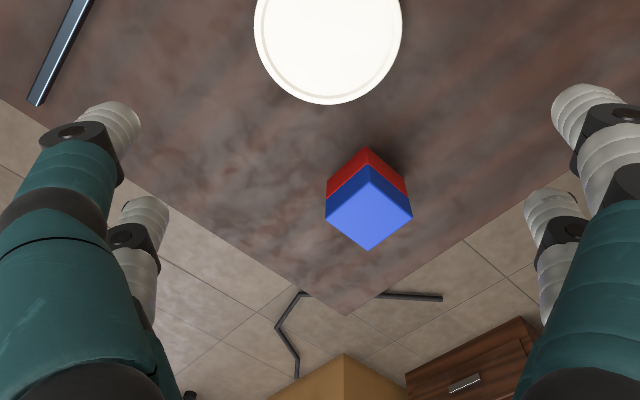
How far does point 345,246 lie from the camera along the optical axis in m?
0.403

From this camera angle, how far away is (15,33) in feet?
0.964

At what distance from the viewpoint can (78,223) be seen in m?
0.072

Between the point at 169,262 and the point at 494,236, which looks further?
the point at 169,262

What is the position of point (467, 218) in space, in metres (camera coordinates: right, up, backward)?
(0.141, -0.018, -0.376)

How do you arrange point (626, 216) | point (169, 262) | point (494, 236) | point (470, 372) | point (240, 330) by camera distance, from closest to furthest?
point (626, 216), point (494, 236), point (169, 262), point (470, 372), point (240, 330)

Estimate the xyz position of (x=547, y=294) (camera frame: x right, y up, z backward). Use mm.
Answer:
(60, -25, -104)

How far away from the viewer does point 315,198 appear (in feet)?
1.213

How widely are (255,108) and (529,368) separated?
0.277 metres

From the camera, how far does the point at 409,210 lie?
12.17 inches

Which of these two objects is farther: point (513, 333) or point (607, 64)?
point (513, 333)

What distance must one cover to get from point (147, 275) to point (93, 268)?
0.190ft

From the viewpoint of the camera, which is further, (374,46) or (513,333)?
(513,333)

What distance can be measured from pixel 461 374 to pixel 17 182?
1.952 meters

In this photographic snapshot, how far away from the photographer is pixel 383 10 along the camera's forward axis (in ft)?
0.879

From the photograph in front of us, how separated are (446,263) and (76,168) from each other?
160.0 cm

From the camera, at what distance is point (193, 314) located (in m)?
1.816

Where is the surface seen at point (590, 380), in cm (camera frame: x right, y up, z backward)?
(2.9, -1.9, -4.2)

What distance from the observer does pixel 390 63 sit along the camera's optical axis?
28.6 cm

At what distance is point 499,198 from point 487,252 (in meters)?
1.276

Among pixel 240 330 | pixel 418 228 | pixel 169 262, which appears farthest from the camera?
pixel 240 330

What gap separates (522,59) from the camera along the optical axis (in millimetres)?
290

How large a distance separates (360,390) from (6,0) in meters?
1.933
